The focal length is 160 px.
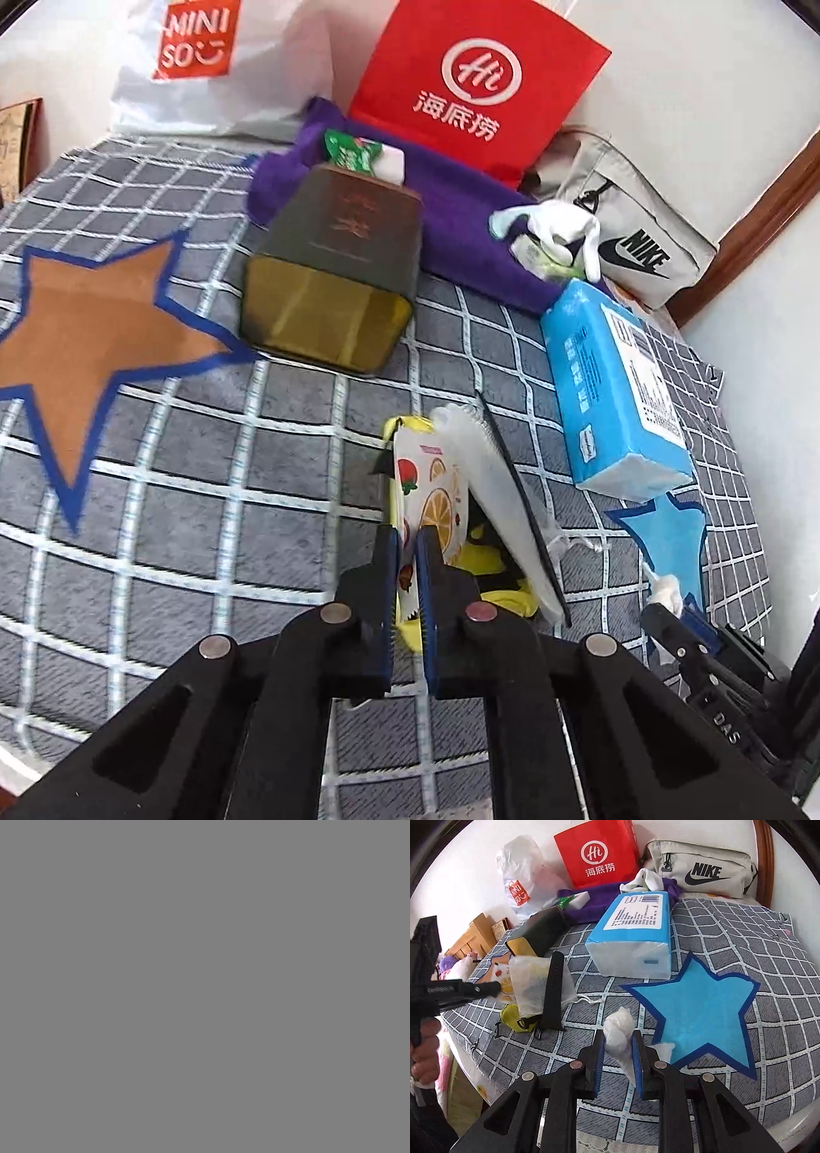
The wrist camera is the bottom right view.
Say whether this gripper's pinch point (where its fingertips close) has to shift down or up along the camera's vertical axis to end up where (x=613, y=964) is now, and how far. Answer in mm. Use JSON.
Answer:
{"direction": "up", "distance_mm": 71}

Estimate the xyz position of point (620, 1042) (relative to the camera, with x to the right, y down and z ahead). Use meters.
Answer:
(0.002, 0.033, 0.105)

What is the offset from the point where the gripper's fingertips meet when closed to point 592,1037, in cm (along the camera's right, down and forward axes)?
(-2.7, 0.6, 2.4)

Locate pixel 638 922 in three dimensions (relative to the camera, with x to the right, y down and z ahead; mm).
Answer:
(21, -78, 159)

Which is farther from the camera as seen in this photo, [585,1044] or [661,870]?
[661,870]

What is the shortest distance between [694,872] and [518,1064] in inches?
21.58

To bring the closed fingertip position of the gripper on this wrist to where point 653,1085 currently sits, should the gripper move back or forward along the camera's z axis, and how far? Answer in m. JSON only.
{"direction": "back", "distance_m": 0.065}

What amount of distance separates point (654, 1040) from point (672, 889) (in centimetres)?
34.2

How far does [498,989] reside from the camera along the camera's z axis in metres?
0.160

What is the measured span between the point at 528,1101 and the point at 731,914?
0.416 metres

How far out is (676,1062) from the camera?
114 mm

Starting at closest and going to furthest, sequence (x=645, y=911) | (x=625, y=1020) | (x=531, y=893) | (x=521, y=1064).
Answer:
1. (x=625, y=1020)
2. (x=521, y=1064)
3. (x=645, y=911)
4. (x=531, y=893)

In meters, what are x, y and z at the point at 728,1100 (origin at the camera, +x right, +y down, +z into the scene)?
(0.048, 0.046, 0.044)

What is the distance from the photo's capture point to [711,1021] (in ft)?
0.420

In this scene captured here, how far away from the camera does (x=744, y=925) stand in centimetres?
21.7

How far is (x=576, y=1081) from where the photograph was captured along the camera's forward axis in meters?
0.066

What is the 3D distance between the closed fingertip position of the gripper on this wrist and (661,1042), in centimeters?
3.8

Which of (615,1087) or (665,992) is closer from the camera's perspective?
(615,1087)

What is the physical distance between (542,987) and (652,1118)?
185 mm

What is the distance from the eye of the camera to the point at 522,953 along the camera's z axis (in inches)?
10.31

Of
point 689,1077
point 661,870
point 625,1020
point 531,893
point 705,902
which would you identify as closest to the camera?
point 689,1077

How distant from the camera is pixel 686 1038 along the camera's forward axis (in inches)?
4.99

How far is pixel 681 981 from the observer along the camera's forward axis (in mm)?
167

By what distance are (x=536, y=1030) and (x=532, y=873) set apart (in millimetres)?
477

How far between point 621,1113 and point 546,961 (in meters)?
0.218

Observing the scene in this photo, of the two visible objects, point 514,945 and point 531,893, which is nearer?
point 514,945

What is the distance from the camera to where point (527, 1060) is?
0.148 metres
